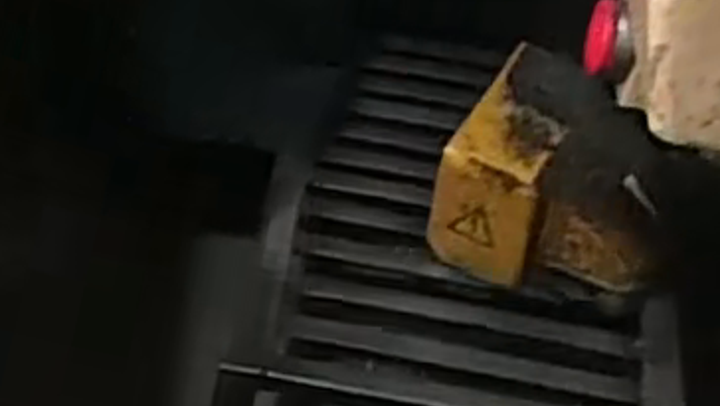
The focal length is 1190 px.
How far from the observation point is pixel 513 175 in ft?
4.053

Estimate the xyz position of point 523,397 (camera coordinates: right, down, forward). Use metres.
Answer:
(0.167, 0.201, 1.259)

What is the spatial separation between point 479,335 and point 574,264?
12.5 centimetres

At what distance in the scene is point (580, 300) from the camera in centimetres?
129.0

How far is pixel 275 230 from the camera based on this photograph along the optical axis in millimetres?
1499

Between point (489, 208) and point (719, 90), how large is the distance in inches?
16.72

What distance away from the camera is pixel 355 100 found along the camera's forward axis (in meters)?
1.498

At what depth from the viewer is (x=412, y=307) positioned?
1.268 m

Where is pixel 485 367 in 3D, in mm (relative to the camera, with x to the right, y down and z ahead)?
(129, 171, 1264)

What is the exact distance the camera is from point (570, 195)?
1.267m

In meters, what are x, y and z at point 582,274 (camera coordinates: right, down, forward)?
(0.232, 0.075, 1.289)

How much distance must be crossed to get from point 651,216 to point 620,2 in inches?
13.80

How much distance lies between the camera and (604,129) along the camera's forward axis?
1.265 metres

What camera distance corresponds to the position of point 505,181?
4.084 feet

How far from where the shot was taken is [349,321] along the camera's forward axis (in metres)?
1.241

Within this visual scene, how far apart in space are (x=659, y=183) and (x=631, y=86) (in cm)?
29.3
